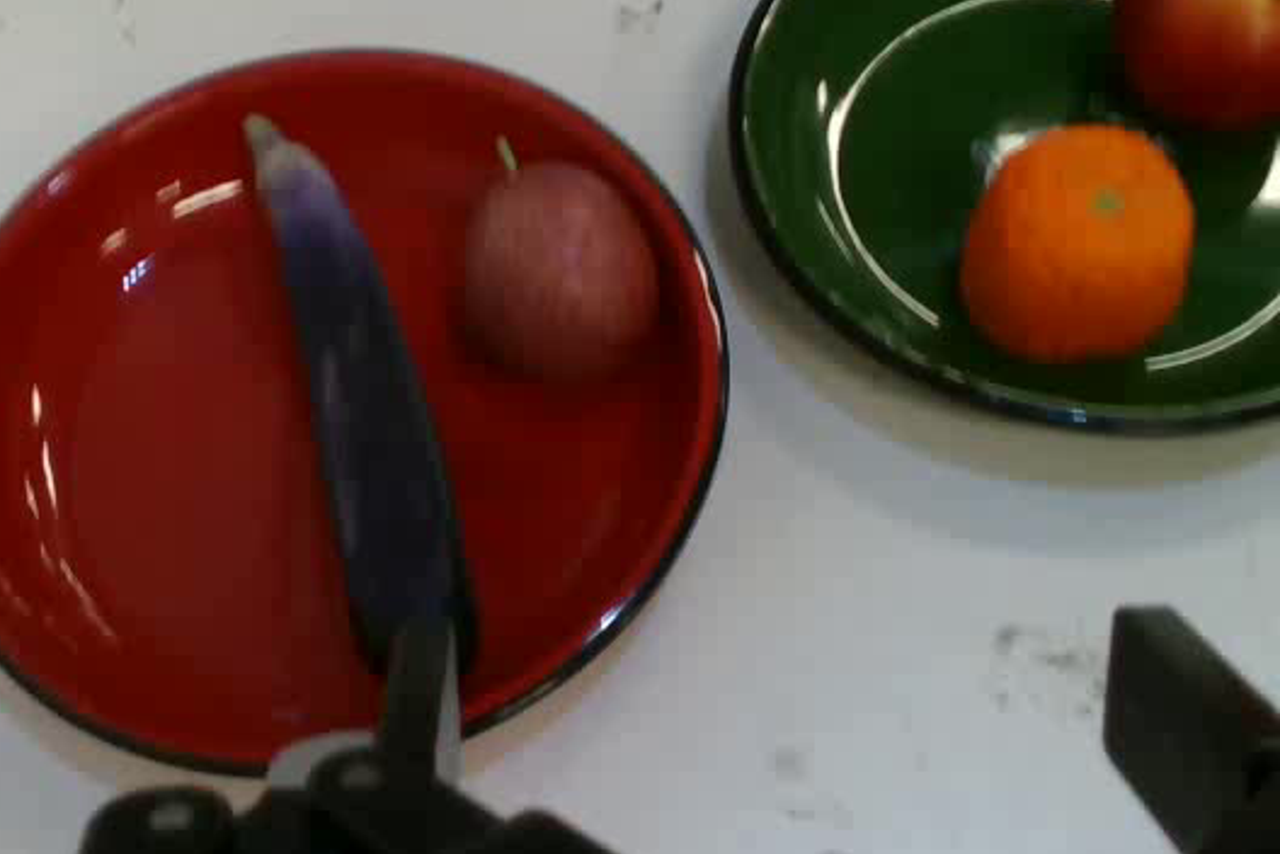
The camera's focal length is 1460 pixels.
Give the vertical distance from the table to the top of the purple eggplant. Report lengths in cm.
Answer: 4.0 centimetres.
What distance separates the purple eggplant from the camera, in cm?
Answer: 41.8 centimetres.
